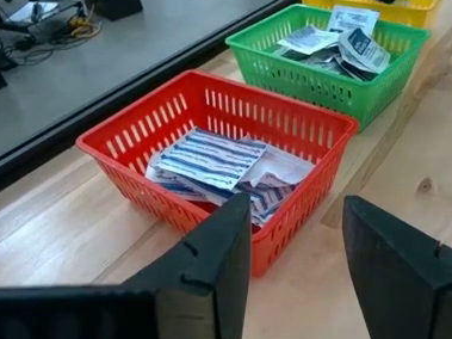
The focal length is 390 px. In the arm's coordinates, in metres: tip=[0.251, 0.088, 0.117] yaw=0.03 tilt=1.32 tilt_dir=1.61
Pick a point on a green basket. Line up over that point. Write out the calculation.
Green basket: at (358, 98)
Spot straight below the gripper: below the picture
Offset right in the picture ~ 0.060 m
Offset up in the picture ~ 0.191 m
Picture right, in the arm's axes = (cos(yaw), sin(yaw)) = (cos(0.03), sin(0.03)) = (1.000, 0.030)
Picture up, in the arm's axes = (-sin(yaw), cos(yaw)) = (-0.030, 1.000)
Move = offset right * picture right + offset up * picture up = 0.060 * (1.000, 0.030) + 0.191 * (-0.030, 1.000) = (0.054, 0.193) m
New position = tip + move = (0.251, 0.088) + (0.054, 0.193) = (0.305, 0.281) m
Length of the move = sqrt(0.054**2 + 0.193**2) = 0.200 m
Already lined up (within 0.02 m)? 0.200 >= 0.02, so no
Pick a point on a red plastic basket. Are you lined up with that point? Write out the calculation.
Red plastic basket: at (204, 102)
Spot straight below the gripper: below the picture
Offset right in the picture ~ -0.064 m
Offset up in the picture ~ 0.202 m
Picture right, in the arm's axes = (cos(yaw), sin(yaw)) = (cos(0.03), sin(0.03)) = (1.000, 0.030)
Picture up, in the arm's axes = (-sin(yaw), cos(yaw)) = (-0.030, 1.000)
Move = offset right * picture right + offset up * picture up = -0.064 * (1.000, 0.030) + 0.202 * (-0.030, 1.000) = (-0.070, 0.200) m
New position = tip + move = (0.251, 0.088) + (-0.070, 0.200) = (0.181, 0.288) m
Length of the move = sqrt((-0.070)**2 + 0.200**2) = 0.212 m
Lined up (within 0.02 m)? 0.212 >= 0.02, so no
